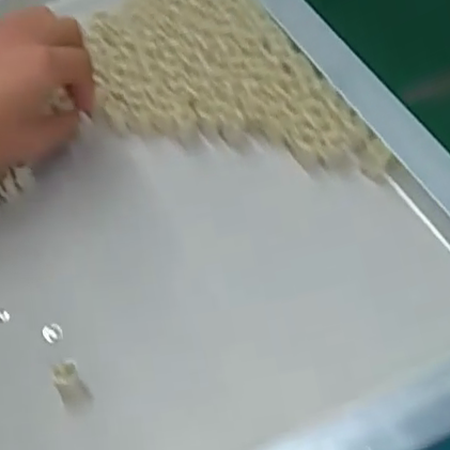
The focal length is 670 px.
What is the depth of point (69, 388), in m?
0.366
